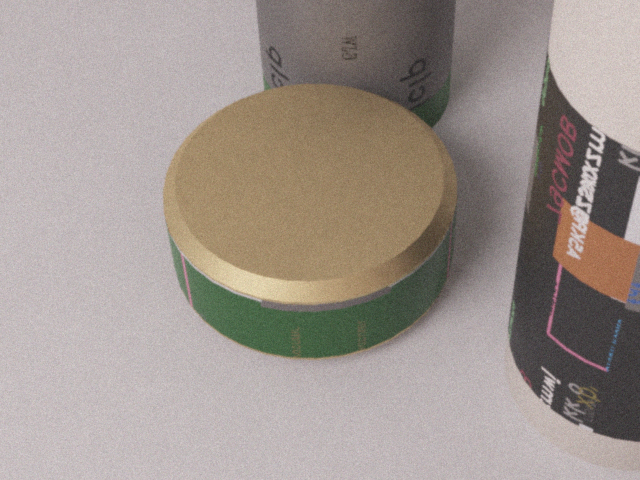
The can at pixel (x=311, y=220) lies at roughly 343 mm from the camera.
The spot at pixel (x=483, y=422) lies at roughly 340 mm from the camera.
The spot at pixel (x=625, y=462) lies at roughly 326 mm from the camera.
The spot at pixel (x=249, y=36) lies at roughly 447 mm from the camera.
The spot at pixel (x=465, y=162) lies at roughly 403 mm from the camera.
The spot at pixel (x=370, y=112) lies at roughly 370 mm from the camera.
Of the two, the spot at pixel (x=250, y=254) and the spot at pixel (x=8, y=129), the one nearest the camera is the spot at pixel (x=250, y=254).
